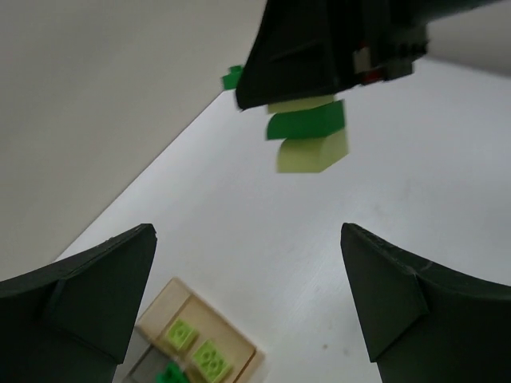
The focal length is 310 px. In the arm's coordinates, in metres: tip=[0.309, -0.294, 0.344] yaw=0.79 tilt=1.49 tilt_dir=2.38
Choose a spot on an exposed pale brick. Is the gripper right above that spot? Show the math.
Exposed pale brick: at (313, 152)
Where the gripper would land: (318, 342)
Gap right in the picture ≈ 0.036 m
Gap up in the picture ≈ 0.062 m
Picture right, in the arm's axes = (cos(yaw), sin(yaw)) = (cos(0.79), sin(0.79)) = (0.704, 0.710)
Picture up, in the arm's axes = (-sin(yaw), cos(yaw)) = (-0.710, 0.704)
Move = gap right × picture right + gap up × picture up = 0.036 × (0.704, 0.710) + 0.062 × (-0.710, 0.704) = (-0.019, 0.069) m
Target = tip + move = (0.309, -0.294) + (-0.019, 0.069) = (0.290, -0.225) m
Distance to move = √((-0.019)² + 0.069²) = 0.072 m
Lined up (within 0.02 m)? 0.072 ≥ 0.02, so no
